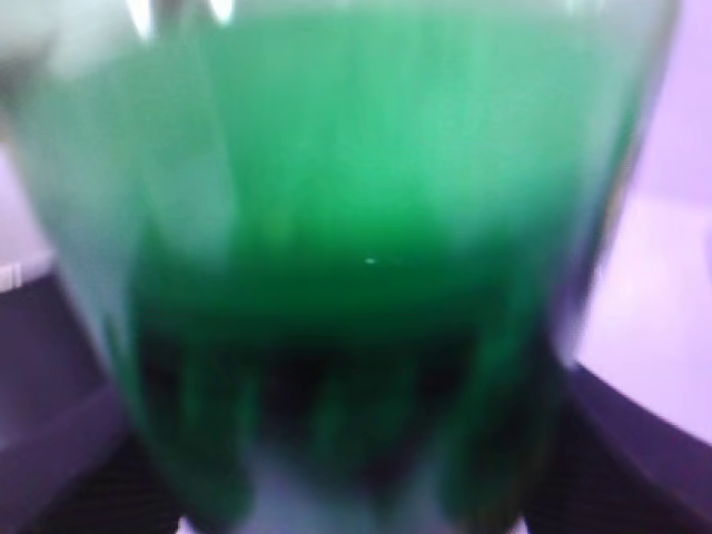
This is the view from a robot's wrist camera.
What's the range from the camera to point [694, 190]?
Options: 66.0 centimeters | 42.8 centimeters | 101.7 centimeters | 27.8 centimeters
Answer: 27.8 centimeters
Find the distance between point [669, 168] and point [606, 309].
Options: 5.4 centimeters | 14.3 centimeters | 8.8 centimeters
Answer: 8.8 centimeters
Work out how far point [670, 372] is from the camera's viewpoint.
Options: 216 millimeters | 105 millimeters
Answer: 216 millimeters
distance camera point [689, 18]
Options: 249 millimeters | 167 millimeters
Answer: 249 millimeters
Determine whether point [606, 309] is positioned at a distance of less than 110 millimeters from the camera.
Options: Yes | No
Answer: No
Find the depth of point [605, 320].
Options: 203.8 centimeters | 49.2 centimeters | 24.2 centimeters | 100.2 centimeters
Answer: 24.2 centimeters
